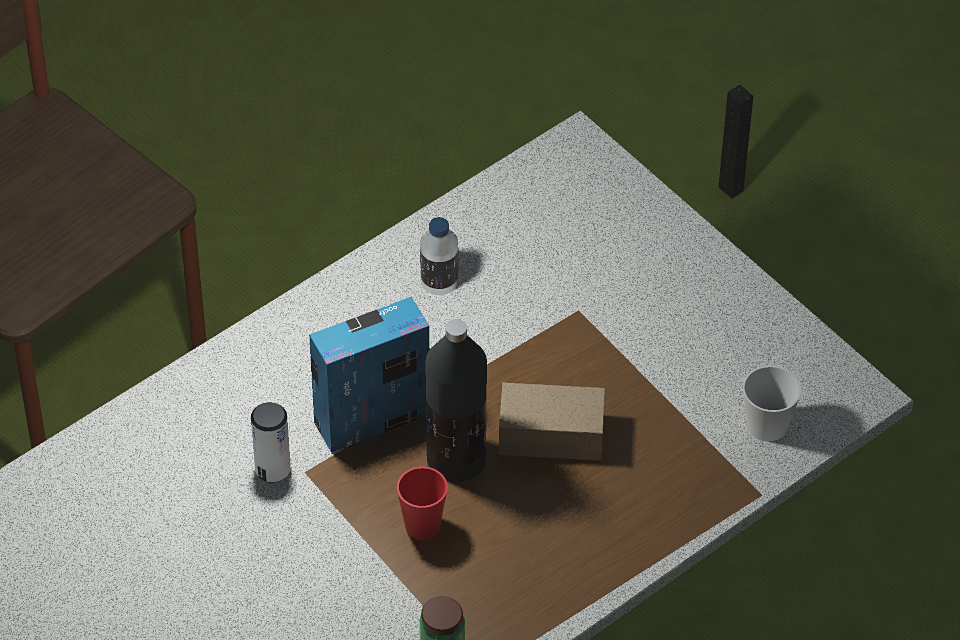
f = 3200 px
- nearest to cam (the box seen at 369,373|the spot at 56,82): the box seen at 369,373
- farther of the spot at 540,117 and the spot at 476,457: the spot at 540,117
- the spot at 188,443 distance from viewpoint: 4.78 m
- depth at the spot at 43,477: 4.74 m
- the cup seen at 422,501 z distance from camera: 4.68 m
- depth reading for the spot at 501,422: 4.72 m
